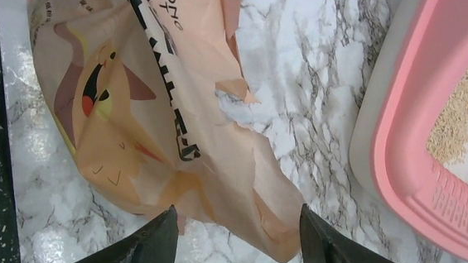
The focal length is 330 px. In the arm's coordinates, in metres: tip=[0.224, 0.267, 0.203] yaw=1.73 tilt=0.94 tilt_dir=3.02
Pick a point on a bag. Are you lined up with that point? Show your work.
Bag: pixel (134, 54)
Going straight down, the gripper lands at: (230, 215)
Error right in the picture ≈ -0.045 m
Error up in the picture ≈ 0.085 m
Picture right, in the arm's axes = (cos(yaw), sin(yaw)) = (cos(1.73), sin(1.73)) = (-0.159, 0.987)
Picture up, in the arm's axes = (-sin(yaw), cos(yaw)) = (-0.987, -0.159)
Move = error right · picture right + error up · picture up = -0.045 · (-0.159, 0.987) + 0.085 · (-0.987, -0.159) = (-0.077, -0.058) m
New position = tip + move = (0.224, 0.267) + (-0.077, -0.058) = (0.147, 0.209) m
Length of the move = √((-0.077)² + (-0.058)²) = 0.096 m
Lined up (within 0.02 m)? 0.096 ≥ 0.02, so no
